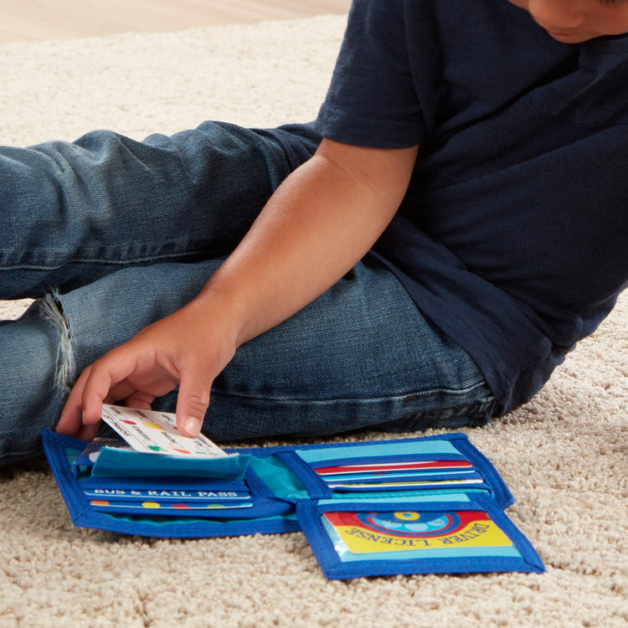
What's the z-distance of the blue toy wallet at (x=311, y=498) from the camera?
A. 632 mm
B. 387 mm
A
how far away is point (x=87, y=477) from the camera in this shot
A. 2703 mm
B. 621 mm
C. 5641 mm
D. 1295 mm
B
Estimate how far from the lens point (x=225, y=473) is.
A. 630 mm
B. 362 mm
A
